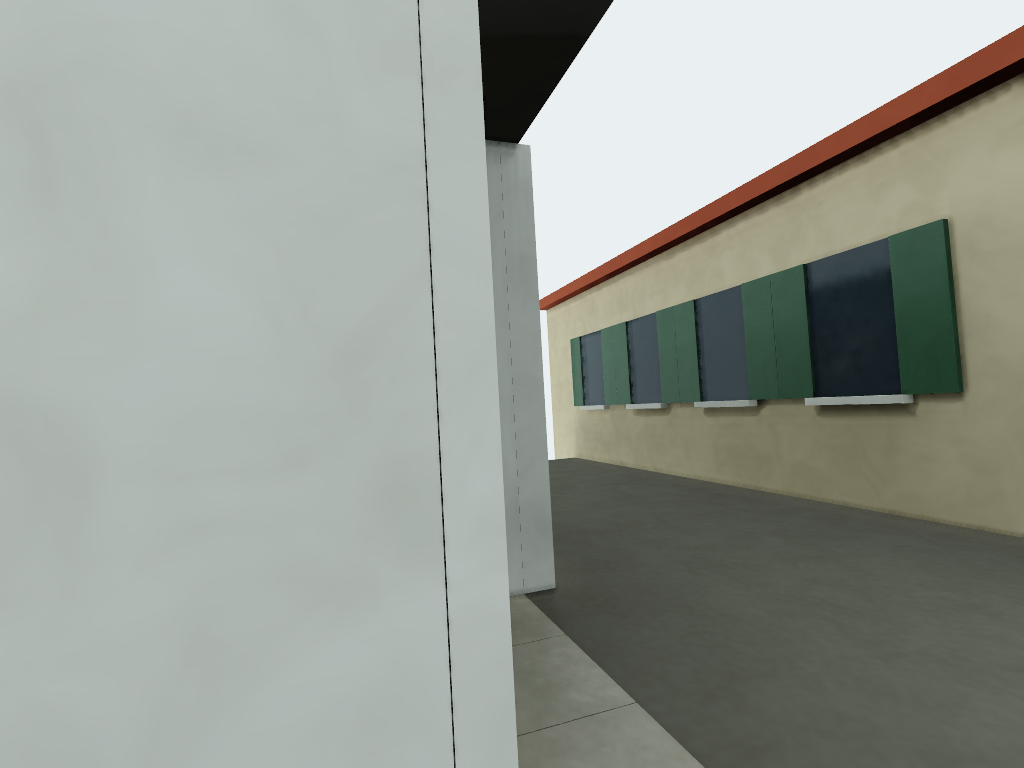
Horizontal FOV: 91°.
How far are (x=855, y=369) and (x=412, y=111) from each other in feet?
15.748

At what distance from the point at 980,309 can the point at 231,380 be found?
4757 mm

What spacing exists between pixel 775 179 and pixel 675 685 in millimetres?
4845

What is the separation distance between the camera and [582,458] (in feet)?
31.595

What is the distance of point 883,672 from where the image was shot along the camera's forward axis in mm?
1920

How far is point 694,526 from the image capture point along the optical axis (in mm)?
4209

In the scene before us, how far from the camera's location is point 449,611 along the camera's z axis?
913mm

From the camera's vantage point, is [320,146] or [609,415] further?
[609,415]

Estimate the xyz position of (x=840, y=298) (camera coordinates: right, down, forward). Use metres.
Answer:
(2.977, -0.775, 4.585)

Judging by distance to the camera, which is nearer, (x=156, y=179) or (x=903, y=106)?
(x=156, y=179)

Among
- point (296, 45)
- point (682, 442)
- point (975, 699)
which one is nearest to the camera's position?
point (296, 45)

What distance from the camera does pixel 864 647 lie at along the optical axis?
6.928 ft

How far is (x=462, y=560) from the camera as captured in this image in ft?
3.039

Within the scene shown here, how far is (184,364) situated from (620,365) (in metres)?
7.655

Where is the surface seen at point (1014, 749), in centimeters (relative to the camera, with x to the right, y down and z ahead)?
(147.6, 107.3, 148.6)

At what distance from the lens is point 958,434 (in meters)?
3.779

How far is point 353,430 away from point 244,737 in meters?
0.505

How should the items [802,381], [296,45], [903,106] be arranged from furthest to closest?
[802,381] → [903,106] → [296,45]

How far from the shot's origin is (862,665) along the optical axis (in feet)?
6.484

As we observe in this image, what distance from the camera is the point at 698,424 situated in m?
6.498

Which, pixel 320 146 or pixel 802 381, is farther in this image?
pixel 802 381

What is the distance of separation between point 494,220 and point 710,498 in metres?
3.856

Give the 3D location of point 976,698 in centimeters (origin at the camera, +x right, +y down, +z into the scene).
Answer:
(159.1, 107.7, 173.3)
